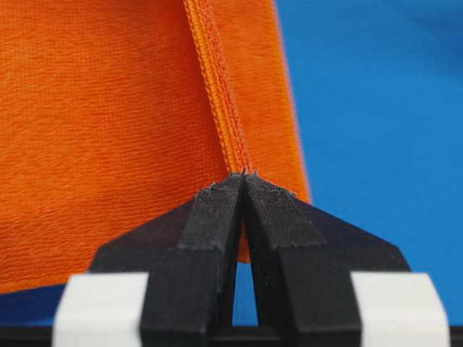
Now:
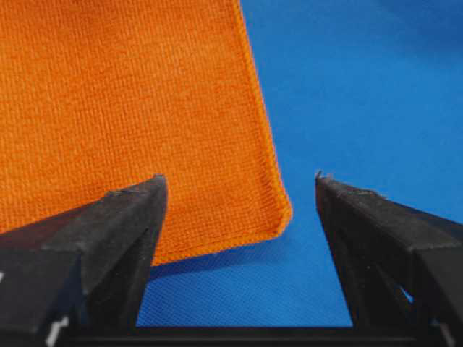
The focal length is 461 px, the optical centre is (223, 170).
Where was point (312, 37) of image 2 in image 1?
[346, 43]
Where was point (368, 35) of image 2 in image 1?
[401, 43]
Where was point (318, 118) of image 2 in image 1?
[351, 121]
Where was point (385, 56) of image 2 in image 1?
[416, 64]
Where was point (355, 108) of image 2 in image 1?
[387, 112]
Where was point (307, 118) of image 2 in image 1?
[340, 121]
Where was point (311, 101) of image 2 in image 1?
[344, 104]
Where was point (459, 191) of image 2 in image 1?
out of view
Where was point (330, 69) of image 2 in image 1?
[363, 73]
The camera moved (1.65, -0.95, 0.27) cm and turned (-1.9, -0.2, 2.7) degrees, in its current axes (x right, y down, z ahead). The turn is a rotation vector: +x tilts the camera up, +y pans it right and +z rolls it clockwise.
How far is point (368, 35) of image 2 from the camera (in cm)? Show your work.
Same point in image 1: (401, 43)
Lens distortion: small
Without the rotation = (401, 43) rotated by (1.9, 0.2, -2.7) degrees = (398, 18)
Shift in x = 398 - 368 = 30 px
Pixels from centre = 398 - 223 = 175 px
Depth = (focal length × move right - pixels from centre × move ahead) / shift = (461 × 1.65 - 175 × 0.27) / 30 = (760.65 - 47.25) / 30 = 713.4 / 30 = 23.8 cm
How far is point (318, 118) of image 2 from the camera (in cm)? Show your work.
Same point in image 1: (351, 121)
Lens distortion: small
Without the rotation = (351, 121) rotated by (1.9, 0.2, -2.7) degrees = (350, 99)
Shift in x = 350 - 318 = 32 px
Pixels from centre = 350 - 223 = 127 px
Depth = (focal length × move right - pixels from centre × move ahead) / shift = (461 × 1.65 - 127 × 0.27) / 32 = (760.65 - 34.29) / 32 = 726.36 / 32 = 22.7 cm
